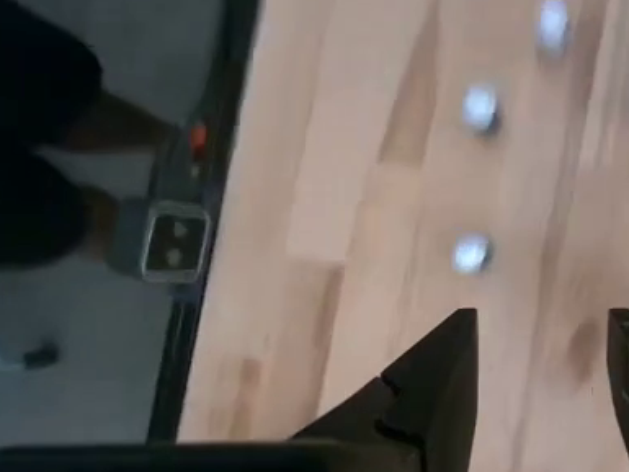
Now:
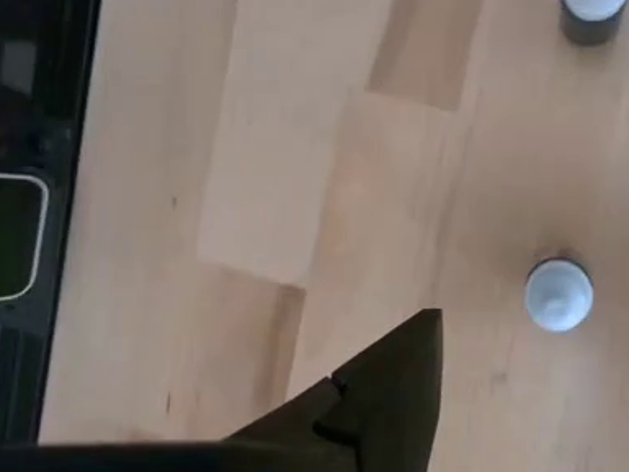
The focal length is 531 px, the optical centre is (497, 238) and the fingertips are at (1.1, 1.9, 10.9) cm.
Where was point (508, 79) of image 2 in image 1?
[448, 153]
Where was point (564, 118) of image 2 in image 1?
[476, 172]
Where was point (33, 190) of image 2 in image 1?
[203, 222]
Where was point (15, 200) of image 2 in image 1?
[196, 226]
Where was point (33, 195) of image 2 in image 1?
[203, 224]
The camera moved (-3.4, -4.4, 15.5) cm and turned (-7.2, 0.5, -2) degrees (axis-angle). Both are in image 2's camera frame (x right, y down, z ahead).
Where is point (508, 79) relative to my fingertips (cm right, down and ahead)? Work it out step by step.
Match in image 1: (448, 153)
Lens distortion: small
With the camera's turn undone = (448, 153) rotated by (7.2, -0.5, 2) degrees = (446, 81)
Parallax in x = 446 - 508 = -62 px
Pixels from centre = 446 - 497 = -51 px
Depth = (focal length * move right - pixels from centre * move ahead) / parallax = (531 * (-3.4) - (-51) * 15.5) / (-62) = (-1805.4 - (-790.5)) / (-62) = -1014.9 / (-62) = 16.4 cm
Right of the camera = (x - centre x) * depth / focal length = (508 - 497) * 16.4 / 531 = 0.3 cm
Down from the camera = (y - centre y) * depth / focal length = (79 - 238) * 16.4 / 531 = -4.9 cm
From the fingertips = (right, down, depth) - fingertips = (0.3, -4.9, 16.4) - (1.1, 1.9, 10.9) = (-0.8, -6.8, 5.5) cm
Is that point where the fingertips would close? no
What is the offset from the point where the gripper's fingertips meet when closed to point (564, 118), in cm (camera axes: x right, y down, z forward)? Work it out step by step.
Match in image 1: (476, 172)
Lens distortion: small
With the camera's turn undone = (476, 172) rotated by (7.2, -0.5, 2) degrees = (474, 102)
Parallax in x = 474 - 564 = -90 px
Pixels from centre = 474 - 497 = -23 px
Depth = (focal length * move right - pixels from centre * move ahead) / parallax = (531 * (-3.4) - (-23) * 15.5) / (-90) = (-1805.4 - (-356.5)) / (-90) = -1448.9 / (-90) = 16.1 cm
Right of the camera = (x - centre x) * depth / focal length = (564 - 497) * 16.1 / 531 = 2.0 cm
Down from the camera = (y - centre y) * depth / focal length = (118 - 238) * 16.1 / 531 = -3.6 cm
From the fingertips = (right, down, depth) - fingertips = (2.0, -3.6, 16.1) - (1.1, 1.9, 10.9) = (0.9, -5.5, 5.2) cm
Is that point where the fingertips would close? no
